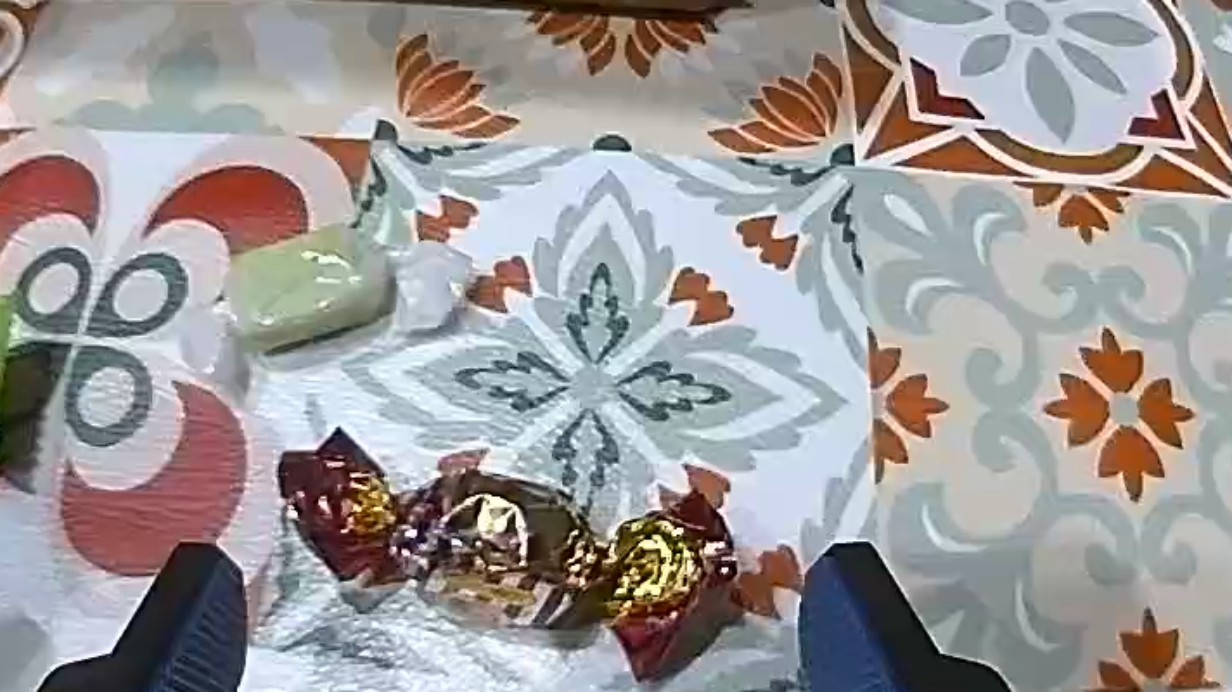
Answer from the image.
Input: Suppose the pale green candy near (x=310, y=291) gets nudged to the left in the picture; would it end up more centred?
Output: no
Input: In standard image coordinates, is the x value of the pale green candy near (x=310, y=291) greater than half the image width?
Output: no
